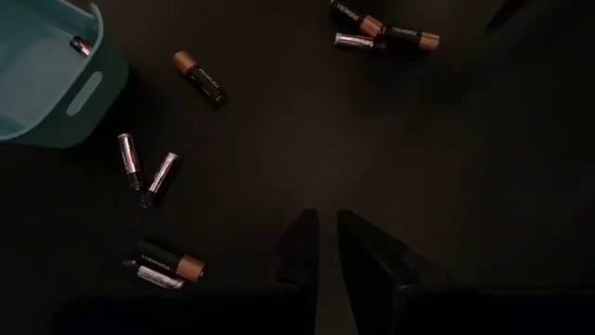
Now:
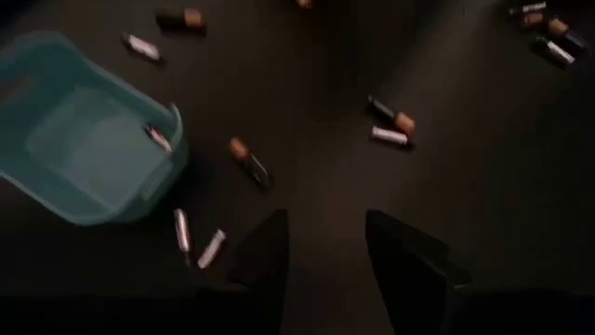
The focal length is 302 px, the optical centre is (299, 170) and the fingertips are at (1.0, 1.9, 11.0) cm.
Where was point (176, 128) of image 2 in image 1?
[98, 32]
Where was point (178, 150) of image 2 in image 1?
[101, 56]
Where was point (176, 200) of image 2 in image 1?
[121, 125]
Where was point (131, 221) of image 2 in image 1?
[67, 146]
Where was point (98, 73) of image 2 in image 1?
out of view
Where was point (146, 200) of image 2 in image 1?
[72, 116]
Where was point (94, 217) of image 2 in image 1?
[10, 136]
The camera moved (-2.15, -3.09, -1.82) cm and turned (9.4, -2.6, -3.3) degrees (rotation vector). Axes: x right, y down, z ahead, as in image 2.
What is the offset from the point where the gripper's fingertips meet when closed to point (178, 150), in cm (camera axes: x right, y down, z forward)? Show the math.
Same point in image 1: (101, 56)
Lens distortion: small
Without the rotation = (101, 56) rotated by (-9.4, 2.6, 3.3) degrees = (134, 102)
Disparity in y = 102 − 150 = -48 px
Pixels from centre = 102 − 170 = -68 px
Depth = (focal length × move down − pixels from centre × move ahead) ÷ disparity = (302 × (-3.09) − (-68) × (-1.82)) ÷ (-48) = (-933.18 − 123.76) ÷ (-48) = -1056.94 ÷ (-48) = 22.0 cm
Right of the camera = (x − centre x) × depth ÷ focal length = (178 − 299) × 22.0 ÷ 302 = -8.8 cm
Down from the camera = (y − centre y) × depth ÷ focal length = (150 − 170) × 22.0 ÷ 302 = -1.5 cm
From the fingertips = (right, down, depth) − fingertips = (-8.8, -1.5, 22.0) − (1.0, 1.9, 11.0) = (-9.8, -3.4, 11.0) cm
If I closed now, would that point be between the fingertips? no
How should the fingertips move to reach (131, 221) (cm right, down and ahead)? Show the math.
Same point in image 1: (67, 146)
Lens distortion: small
Without the rotation = (67, 146) rotated by (-9.4, 2.6, 3.3) degrees = (89, 183)
Disparity in x = 89 − 131 = -42 px
Pixels from centre = 89 − 299 = -210 px
Depth = (focal length × move right − pixels from centre × move ahead) ÷ disparity = (302 × (-2.15) − (-210) × (-1.82)) ÷ (-42) = (-649.3 − 382.2) ÷ (-42) = -1031.5 ÷ (-42) = 24.6 cm
Right of the camera = (x − centre x) × depth ÷ focal length = (131 − 299) × 24.6 ÷ 302 = -13.7 cm
Down from the camera = (y − centre y) × depth ÷ focal length = (221 − 170) × 24.6 ÷ 302 = 4.2 cm
From the fingertips = (right, down, depth) − fingertips = (-13.7, 4.2, 24.6) − (1.0, 1.9, 11.0) = (-14.7, 2.3, 13.6) cm
If I closed now, would that point be between the fingertips? no
